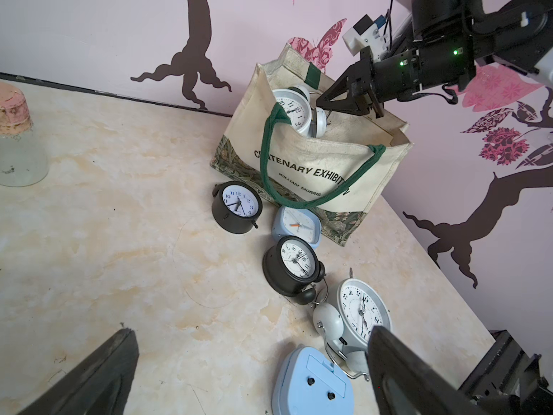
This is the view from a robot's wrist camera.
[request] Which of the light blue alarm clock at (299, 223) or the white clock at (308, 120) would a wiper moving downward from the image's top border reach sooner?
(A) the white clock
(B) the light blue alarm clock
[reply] A
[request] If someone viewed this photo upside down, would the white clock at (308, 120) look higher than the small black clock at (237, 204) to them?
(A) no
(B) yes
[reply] A
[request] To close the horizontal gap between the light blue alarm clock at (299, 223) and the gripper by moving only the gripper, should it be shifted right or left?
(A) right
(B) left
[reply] A
